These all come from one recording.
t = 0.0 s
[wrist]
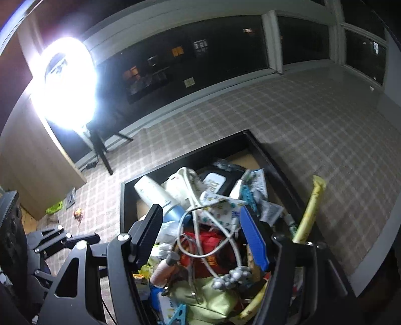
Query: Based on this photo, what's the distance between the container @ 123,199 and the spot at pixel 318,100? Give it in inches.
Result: 26.4 in.
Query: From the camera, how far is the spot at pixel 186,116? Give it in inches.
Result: 20.2 in.
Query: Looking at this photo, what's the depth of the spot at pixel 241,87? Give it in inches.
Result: 21.6 in.
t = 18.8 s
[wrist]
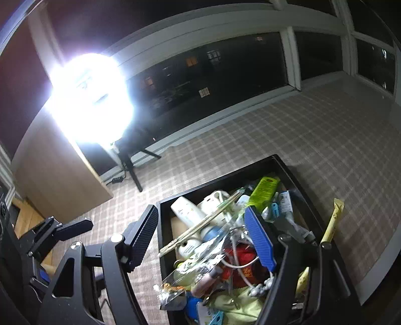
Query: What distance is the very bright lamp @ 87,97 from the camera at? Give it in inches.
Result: 13.8 in.
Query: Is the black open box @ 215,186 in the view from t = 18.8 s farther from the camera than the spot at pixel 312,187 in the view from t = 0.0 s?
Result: Yes.
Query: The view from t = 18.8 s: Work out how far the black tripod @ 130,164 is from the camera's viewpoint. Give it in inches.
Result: 20.2 in.
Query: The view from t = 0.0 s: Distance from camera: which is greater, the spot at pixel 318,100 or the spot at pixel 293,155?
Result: The spot at pixel 318,100.
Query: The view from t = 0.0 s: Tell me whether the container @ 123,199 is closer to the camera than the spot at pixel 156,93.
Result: Yes.
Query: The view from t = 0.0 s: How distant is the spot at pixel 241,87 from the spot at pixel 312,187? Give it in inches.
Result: 18.6 in.
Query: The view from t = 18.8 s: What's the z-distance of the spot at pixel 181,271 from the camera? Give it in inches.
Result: 9.1 in.
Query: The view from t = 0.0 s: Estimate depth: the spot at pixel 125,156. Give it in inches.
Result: 18.9 in.
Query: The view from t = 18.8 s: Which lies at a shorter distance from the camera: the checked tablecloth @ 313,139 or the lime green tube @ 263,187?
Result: The lime green tube.
